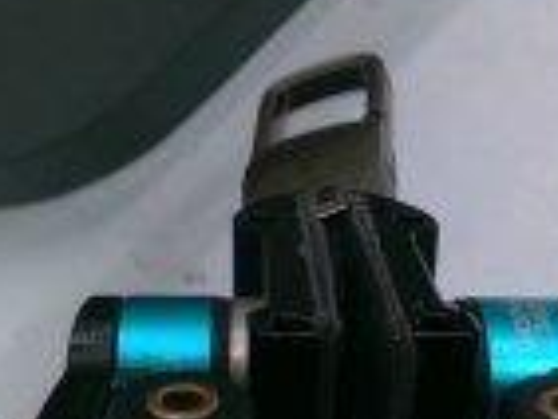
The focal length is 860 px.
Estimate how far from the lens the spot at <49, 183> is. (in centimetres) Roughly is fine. around 21 cm
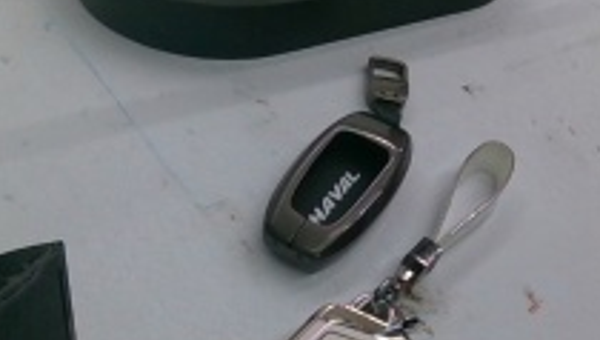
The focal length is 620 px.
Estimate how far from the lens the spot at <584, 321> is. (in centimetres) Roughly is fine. around 24 cm
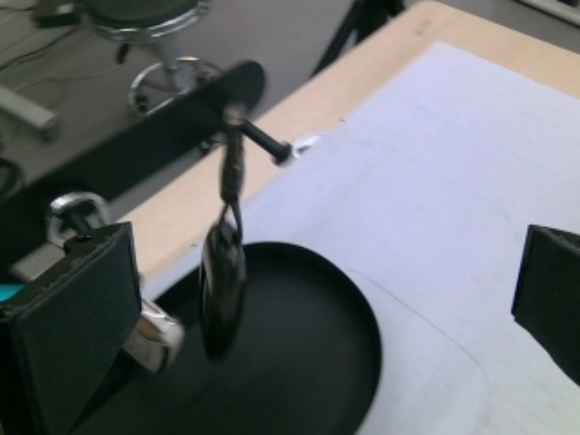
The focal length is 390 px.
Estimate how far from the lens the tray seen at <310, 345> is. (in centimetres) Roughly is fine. around 28 cm
